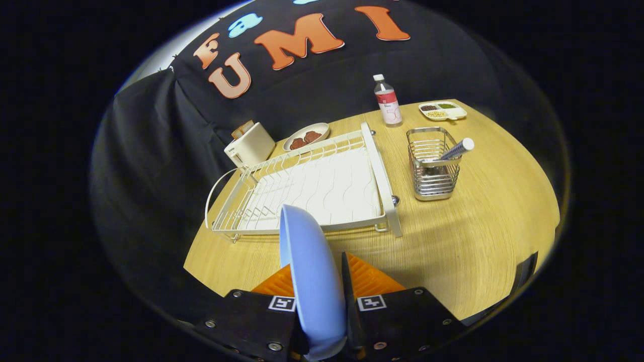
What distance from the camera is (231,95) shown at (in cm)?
61.7

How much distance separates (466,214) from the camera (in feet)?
0.621

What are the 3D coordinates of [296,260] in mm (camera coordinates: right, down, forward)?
(-19, 50, 89)

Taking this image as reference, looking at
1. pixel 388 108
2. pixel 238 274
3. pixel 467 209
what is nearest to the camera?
pixel 467 209

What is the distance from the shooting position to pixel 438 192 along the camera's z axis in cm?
21.7

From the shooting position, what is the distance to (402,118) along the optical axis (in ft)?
1.519

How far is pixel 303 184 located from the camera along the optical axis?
0.401 m

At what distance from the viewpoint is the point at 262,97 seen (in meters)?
0.630

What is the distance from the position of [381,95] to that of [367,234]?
1.300 feet

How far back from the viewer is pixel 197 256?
0.402m

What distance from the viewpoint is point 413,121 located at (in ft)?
1.395

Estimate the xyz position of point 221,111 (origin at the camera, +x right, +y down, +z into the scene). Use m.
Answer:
(-0.606, -0.499, 0.695)

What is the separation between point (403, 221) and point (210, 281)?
19.93 inches

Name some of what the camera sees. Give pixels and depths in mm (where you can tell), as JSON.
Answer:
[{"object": "spoon", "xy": [455, 150]}, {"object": "dish rack", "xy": [382, 176]}, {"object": "bottle", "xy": [388, 102], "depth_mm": 369}, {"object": "basket", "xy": [433, 171]}, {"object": "blue plate", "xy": [314, 281], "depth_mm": 79}]

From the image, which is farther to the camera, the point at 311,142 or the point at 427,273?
the point at 311,142

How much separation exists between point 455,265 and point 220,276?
1.611 feet

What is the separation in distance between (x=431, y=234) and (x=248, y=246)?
374mm

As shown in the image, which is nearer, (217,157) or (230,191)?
(230,191)
